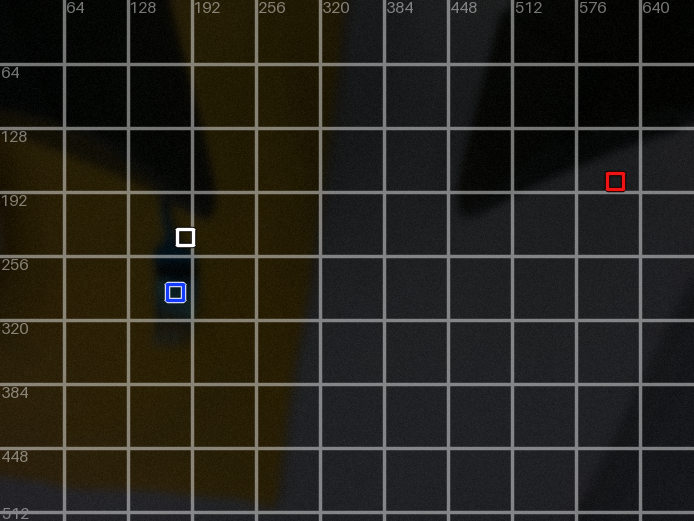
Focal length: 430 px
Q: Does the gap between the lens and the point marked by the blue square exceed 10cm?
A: yes
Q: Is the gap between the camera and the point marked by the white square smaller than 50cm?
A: yes
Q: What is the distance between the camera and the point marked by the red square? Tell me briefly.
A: The point marked by the red square sits about 22.0cm away.
